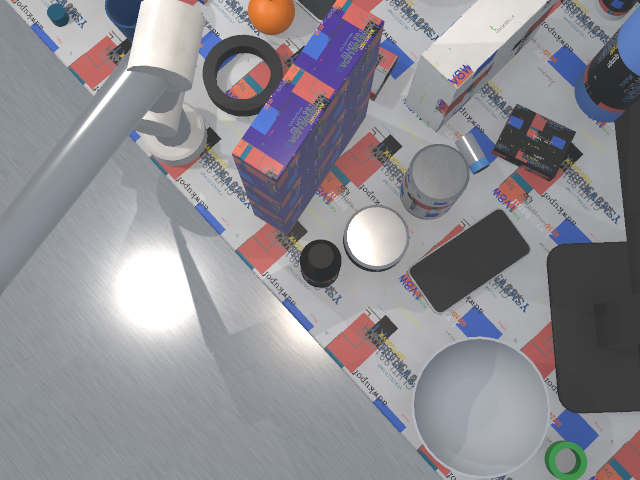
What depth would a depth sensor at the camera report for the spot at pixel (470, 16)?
0.913 meters
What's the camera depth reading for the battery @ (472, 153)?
1.030 meters
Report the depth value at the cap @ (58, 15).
1.064 meters
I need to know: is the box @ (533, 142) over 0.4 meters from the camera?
yes
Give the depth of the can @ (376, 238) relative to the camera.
0.999 meters
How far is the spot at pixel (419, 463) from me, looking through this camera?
1.716 meters
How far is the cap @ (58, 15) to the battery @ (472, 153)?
0.594 meters
